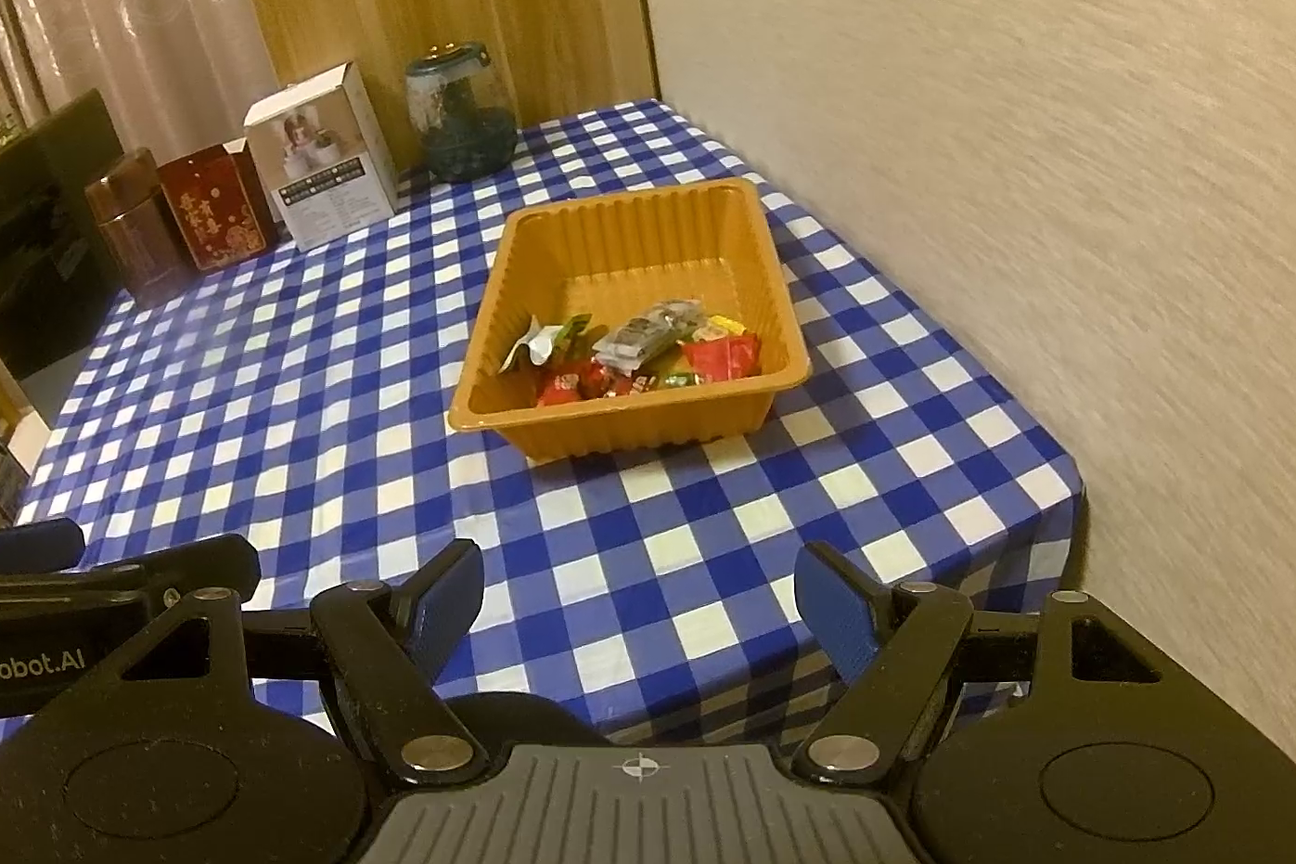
<question>Robot gripper fingers open to 3 in: is the orange plastic tray at (x=618, y=253) narrow enough to fit between them?</question>
<answer>no</answer>
<question>Horizontally in the image, is the white box at (x=318, y=148) on the left or the right of the orange plastic tray at (x=618, y=253)?</question>
<answer>left</answer>
